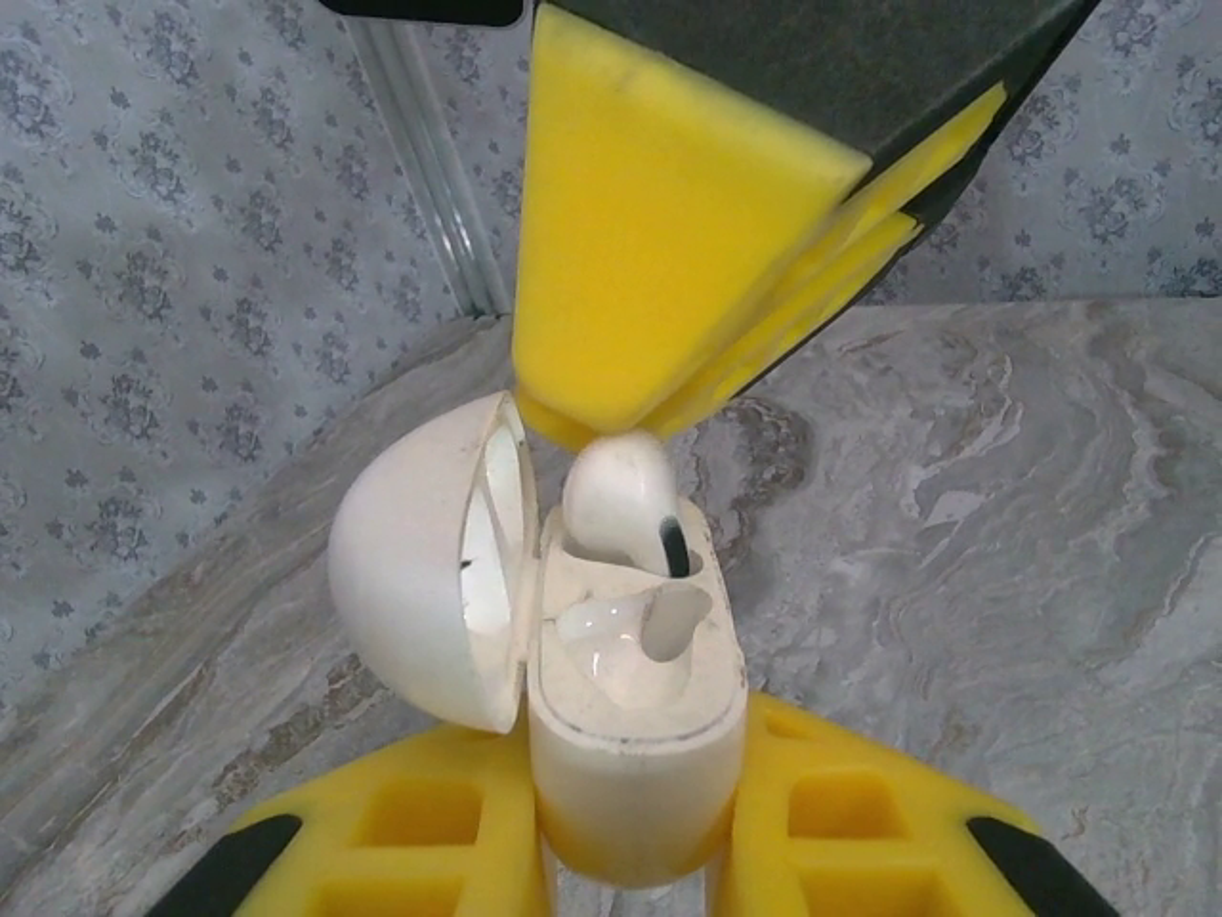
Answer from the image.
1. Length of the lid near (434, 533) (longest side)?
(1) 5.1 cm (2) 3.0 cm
2
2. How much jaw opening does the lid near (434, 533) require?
1.9 cm
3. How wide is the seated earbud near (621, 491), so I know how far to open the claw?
1.3 cm
